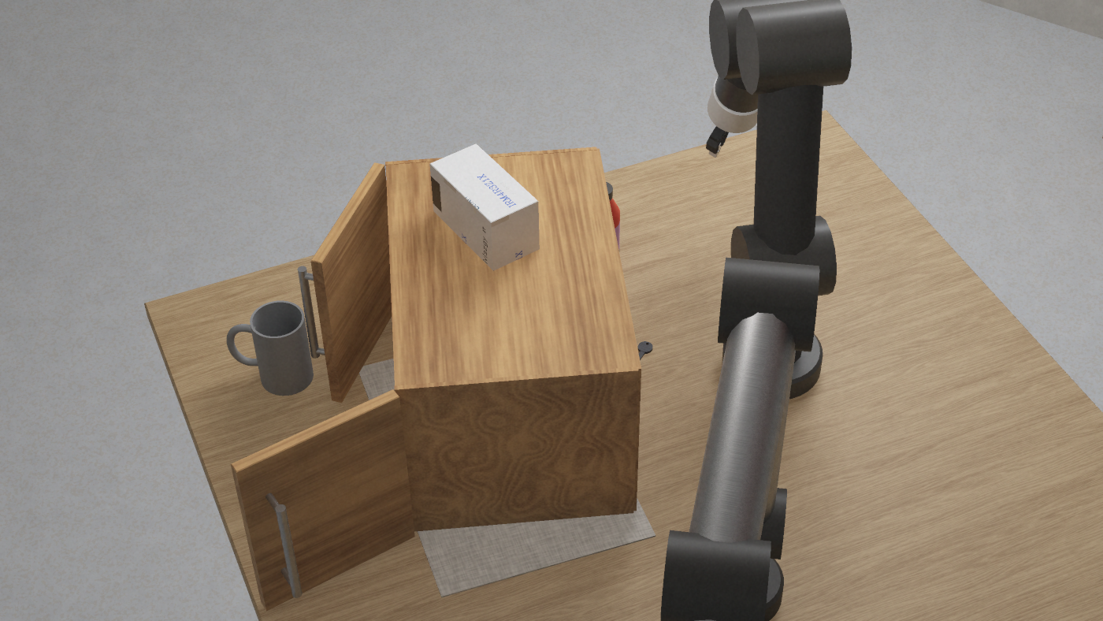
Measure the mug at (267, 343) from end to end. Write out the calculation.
Physical size ~ 11.4 cm
Edge pixels: (261, 305), (275, 394)
Size in the image = sqrt((275 - 261)**2 + (394 - 305)**2) = 90 px
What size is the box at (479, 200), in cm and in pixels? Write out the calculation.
Physical size ~ 15.4 cm
Edge pixels: (439, 160), (532, 252)
Size in the image = sqrt((532 - 439)**2 + (252 - 160)**2) = 131 px
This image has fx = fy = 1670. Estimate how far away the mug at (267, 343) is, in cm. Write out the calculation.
Distance from the camera = focal length * physical size / size in the image = 1670 * 11.4 / 90 = 211.5 cm
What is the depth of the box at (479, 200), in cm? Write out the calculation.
Distance from the camera = focal length * physical size / size in the image = 1670 * 15.4 / 131 = 196.3 cm
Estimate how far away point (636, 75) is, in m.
4.005
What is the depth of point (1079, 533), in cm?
194.8
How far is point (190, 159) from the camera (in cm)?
379.3
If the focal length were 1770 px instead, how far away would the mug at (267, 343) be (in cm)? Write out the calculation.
Distance from the camera = focal length * physical size / size in the image = 1770 * 11.4 / 90 = 224.2 cm
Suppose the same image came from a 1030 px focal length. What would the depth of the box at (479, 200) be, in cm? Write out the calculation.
Distance from the camera = focal length * physical size / size in the image = 1030 * 15.4 / 131 = 121.1 cm
